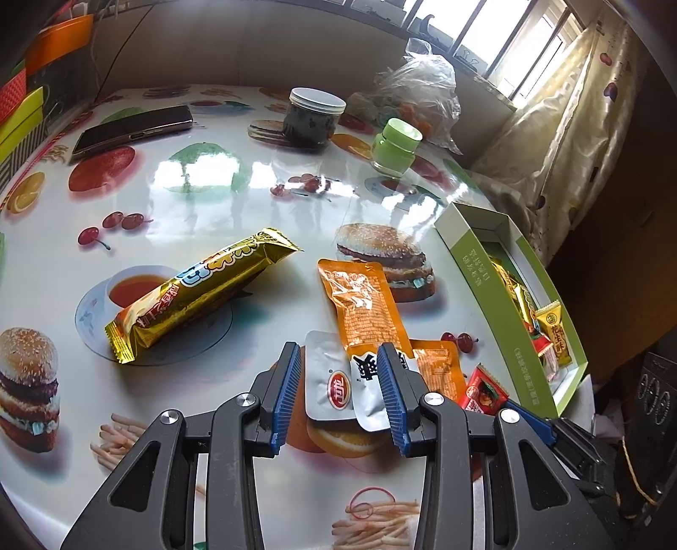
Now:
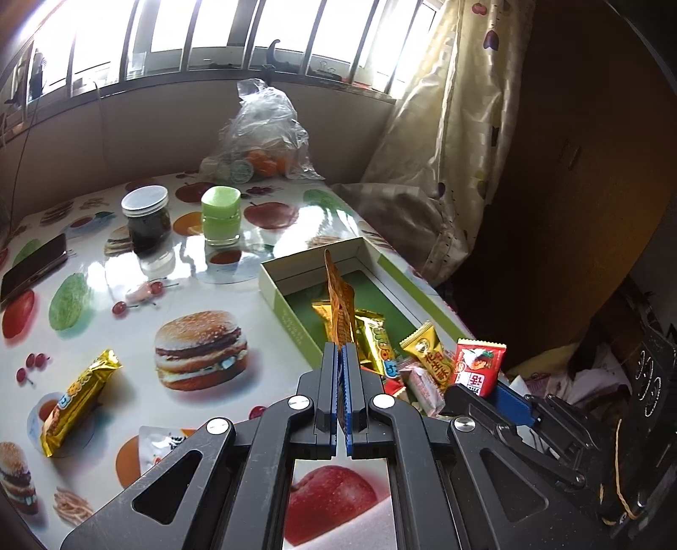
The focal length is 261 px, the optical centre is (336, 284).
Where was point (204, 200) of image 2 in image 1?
[393, 125]
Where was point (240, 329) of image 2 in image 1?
[425, 255]
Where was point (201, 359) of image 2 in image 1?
[392, 272]
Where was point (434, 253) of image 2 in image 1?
hidden
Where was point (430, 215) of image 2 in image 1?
[524, 222]
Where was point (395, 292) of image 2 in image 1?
[524, 271]
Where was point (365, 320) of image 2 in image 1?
[517, 284]
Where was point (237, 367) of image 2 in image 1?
[427, 289]
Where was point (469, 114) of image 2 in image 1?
[578, 146]
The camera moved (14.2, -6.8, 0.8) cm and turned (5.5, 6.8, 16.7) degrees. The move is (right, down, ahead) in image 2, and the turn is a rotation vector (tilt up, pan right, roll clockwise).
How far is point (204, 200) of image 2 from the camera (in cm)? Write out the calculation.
In image 1: (393, 125)
Lens distortion: too large to triangulate
Depth by eye: about 27.7 cm
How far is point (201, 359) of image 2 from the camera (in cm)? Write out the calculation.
In image 1: (392, 272)
Lens distortion: too large to triangulate
Depth by eye: about 20.7 cm
